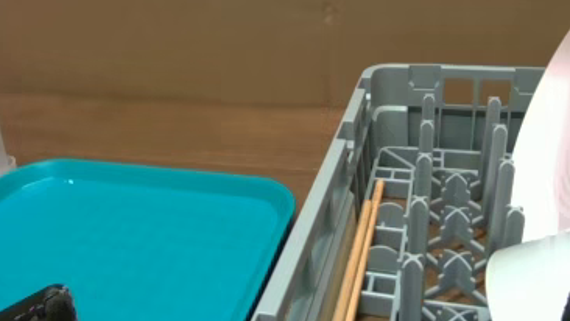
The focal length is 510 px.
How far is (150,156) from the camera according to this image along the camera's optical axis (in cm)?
56.7

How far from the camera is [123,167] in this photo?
0.512 metres

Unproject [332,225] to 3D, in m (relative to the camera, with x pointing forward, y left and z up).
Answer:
(0.309, -0.030, -0.039)

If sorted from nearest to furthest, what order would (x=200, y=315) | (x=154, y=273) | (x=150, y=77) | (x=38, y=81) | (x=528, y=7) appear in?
(x=200, y=315)
(x=154, y=273)
(x=528, y=7)
(x=150, y=77)
(x=38, y=81)

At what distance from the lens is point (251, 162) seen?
53.7 centimetres

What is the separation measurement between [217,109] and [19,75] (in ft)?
1.128

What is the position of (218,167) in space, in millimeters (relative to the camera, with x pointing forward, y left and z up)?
(532, 67, -7)

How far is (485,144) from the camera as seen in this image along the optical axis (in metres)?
0.427

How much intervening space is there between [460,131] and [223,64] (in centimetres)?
32.2

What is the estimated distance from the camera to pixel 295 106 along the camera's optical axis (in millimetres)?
653

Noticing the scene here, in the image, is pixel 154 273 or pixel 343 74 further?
pixel 343 74

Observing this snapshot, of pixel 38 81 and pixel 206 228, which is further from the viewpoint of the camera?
pixel 38 81

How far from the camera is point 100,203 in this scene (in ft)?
1.588

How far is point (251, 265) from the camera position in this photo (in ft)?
1.283

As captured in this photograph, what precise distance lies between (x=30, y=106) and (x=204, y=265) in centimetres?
47.5

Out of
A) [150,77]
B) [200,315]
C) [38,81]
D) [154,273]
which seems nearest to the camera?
[200,315]

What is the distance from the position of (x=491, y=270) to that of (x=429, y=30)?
1.312 feet

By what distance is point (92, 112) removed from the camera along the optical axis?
0.689m

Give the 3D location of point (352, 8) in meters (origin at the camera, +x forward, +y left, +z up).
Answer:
(0.567, -0.079, 0.174)

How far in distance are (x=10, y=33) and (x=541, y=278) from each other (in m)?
0.785

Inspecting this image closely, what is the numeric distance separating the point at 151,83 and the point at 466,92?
0.433 m

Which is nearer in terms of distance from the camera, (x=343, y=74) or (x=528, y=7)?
(x=528, y=7)

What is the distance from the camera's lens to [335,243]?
0.314 meters
